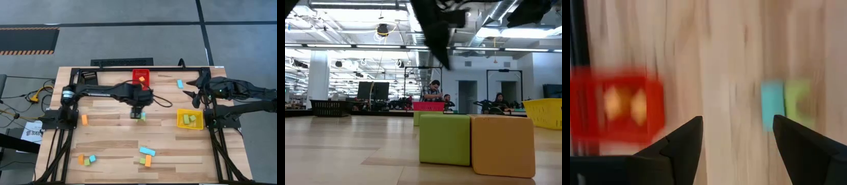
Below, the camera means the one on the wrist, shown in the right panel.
The straight-line distance between the gripper tips and the light blue block located at (772,104) is 4.9 inches.
